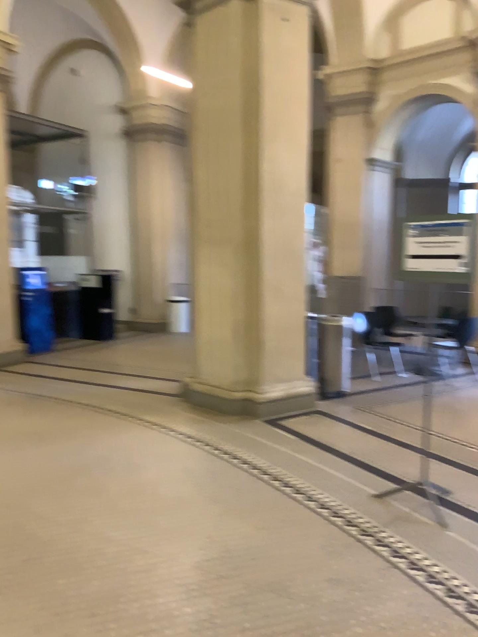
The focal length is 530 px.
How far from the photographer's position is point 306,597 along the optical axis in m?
2.46

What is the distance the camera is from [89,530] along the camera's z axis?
9.98ft

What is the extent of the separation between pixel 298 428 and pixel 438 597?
2.43 meters

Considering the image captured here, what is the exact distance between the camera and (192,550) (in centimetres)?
284

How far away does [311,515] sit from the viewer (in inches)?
127

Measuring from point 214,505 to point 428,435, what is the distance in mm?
2177

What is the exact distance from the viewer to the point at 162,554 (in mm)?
2795

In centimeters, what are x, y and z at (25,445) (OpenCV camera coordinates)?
(-175, 110, 437)

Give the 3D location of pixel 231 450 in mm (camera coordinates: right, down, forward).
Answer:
(-52, 1119, 4293)

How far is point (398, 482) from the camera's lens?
3.68m

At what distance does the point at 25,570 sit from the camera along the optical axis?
2.67m

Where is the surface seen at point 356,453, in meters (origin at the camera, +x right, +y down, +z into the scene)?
(0.93, 1.12, 4.22)

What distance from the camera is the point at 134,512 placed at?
324cm

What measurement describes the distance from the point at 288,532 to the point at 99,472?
153 centimetres

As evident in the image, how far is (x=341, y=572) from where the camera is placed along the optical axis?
265cm
